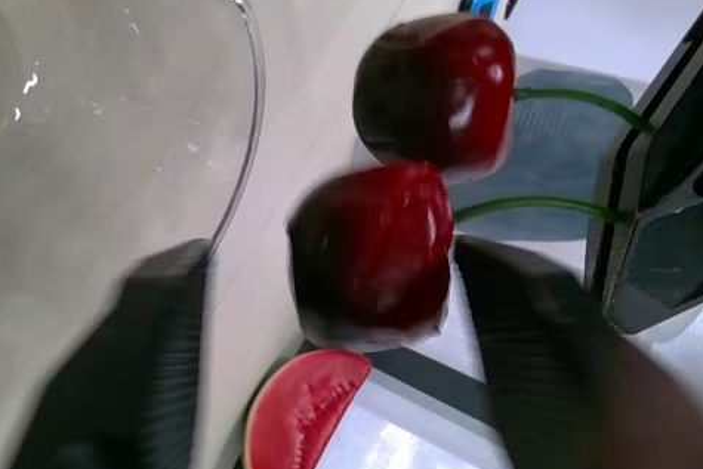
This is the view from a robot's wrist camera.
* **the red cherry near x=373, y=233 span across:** 2 centimeters
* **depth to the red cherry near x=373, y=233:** 8 centimeters
